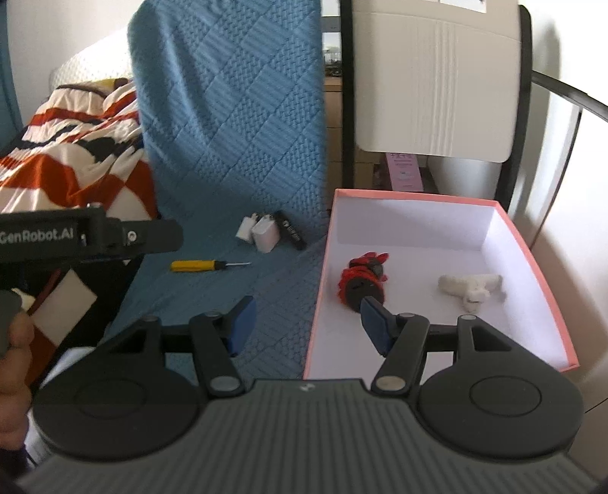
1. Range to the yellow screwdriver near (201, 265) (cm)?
The camera is separated from the yellow screwdriver near (201, 265) by 46.9 cm.
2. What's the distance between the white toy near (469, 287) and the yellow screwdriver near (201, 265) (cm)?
Taking depth into account, the white toy near (469, 287) and the yellow screwdriver near (201, 265) are 44.2 cm apart.
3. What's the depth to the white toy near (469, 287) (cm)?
The white toy near (469, 287) appears at a camera distance of 36.5 cm.
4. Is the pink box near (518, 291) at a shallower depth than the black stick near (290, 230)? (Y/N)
Y
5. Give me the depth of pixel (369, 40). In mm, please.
Pixel (369, 40) is at a depth of 322 mm.
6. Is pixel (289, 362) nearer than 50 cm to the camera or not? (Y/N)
Y
